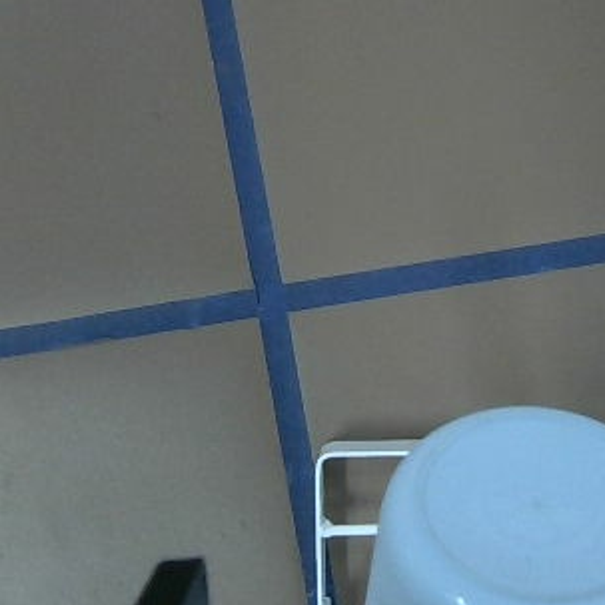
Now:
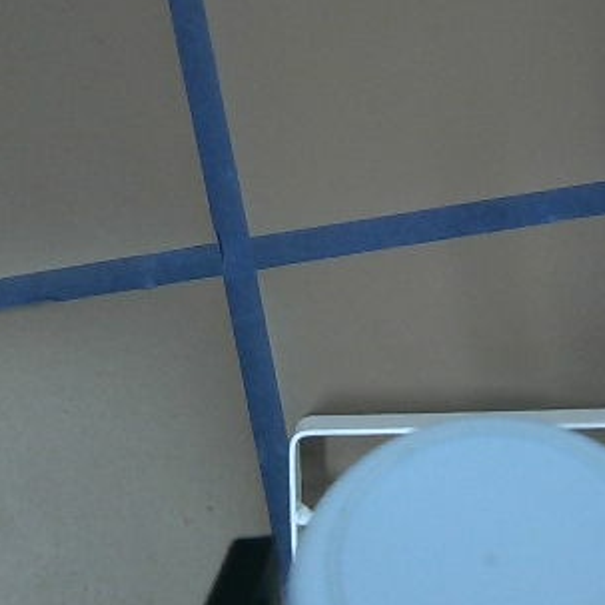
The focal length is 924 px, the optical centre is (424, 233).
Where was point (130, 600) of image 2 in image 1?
out of view
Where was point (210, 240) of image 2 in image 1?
[248, 286]
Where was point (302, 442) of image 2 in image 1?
[326, 463]
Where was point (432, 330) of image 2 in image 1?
[440, 365]
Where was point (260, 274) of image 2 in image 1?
[291, 316]
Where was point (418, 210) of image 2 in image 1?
[429, 260]
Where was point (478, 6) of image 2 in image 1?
[480, 87]
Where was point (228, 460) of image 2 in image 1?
[261, 480]
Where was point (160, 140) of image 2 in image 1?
[207, 200]
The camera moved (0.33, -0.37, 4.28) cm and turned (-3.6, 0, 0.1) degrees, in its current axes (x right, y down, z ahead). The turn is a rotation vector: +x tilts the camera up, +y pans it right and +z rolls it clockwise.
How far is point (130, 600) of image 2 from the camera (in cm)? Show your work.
In image 1: out of view, so can't triangulate
Depth: about 28.9 cm
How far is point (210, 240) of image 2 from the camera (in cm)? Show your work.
In image 1: (248, 286)
Lens distortion: small
Without the rotation = (248, 286) rotated by (3.6, 0, -0.1) degrees = (248, 228)
Shift in x = 248 - 210 = 38 px
Pixels from centre = 248 - 424 = -176 px
Depth = (focal length * move right - pixels from centre * move ahead) / shift = (924 * 0.33 - (-176) * 4.28) / 38 = (304.92 - (-753.28)) / 38 = 1058.2 / 38 = 27.8 cm
